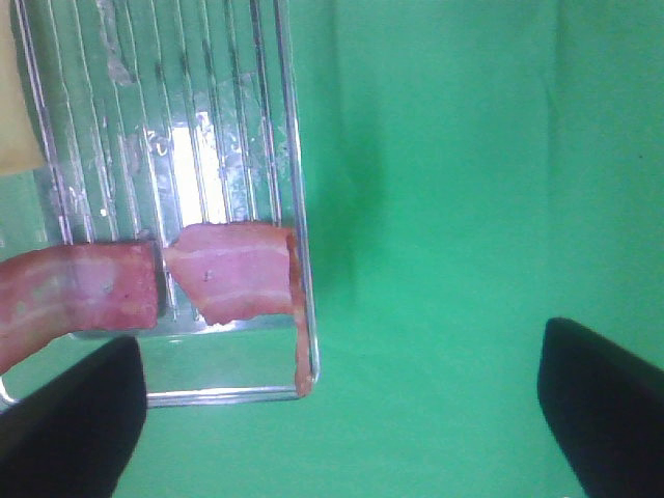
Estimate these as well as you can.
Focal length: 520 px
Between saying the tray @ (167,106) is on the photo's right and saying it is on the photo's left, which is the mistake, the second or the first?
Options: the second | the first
the first

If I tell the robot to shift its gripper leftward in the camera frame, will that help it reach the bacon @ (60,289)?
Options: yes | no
yes

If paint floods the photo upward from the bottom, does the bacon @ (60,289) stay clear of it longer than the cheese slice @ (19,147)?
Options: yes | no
no

